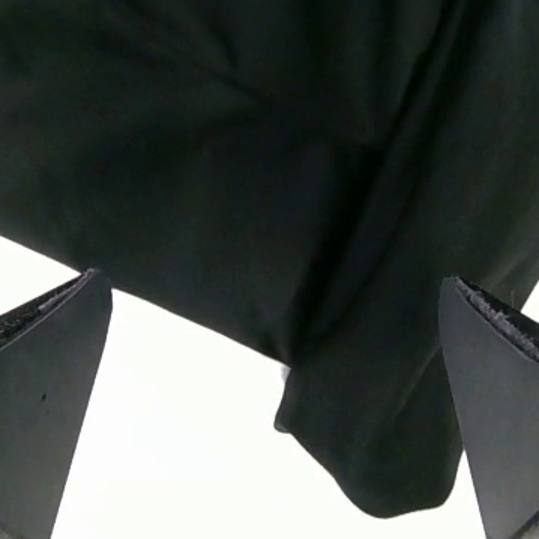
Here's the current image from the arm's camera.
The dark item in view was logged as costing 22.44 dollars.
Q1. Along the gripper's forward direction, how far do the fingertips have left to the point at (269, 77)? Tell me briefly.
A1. Close to 0.071m.

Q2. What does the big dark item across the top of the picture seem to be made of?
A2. Soft woven or knit fabric

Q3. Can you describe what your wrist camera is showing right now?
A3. A large piece of dark, nearly black cloth fills the upper part of the view, with folds running through it and one part hanging lower toward the bottom right. Behind it is a bright white surface. My two grey gripper fingers are visible at the left and right edges.

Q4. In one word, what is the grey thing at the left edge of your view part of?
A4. Gripper

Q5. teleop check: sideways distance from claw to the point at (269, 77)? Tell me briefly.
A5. 0.004m to the left, more or less.

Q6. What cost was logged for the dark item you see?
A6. Its logged cost was 22.44 dollars.

